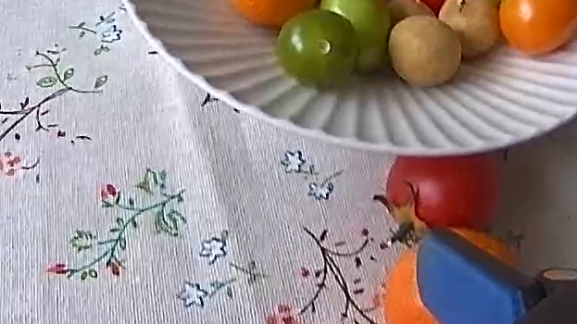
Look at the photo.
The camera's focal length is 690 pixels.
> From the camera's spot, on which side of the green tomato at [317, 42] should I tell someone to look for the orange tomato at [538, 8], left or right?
right
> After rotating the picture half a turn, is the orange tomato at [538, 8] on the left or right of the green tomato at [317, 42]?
left
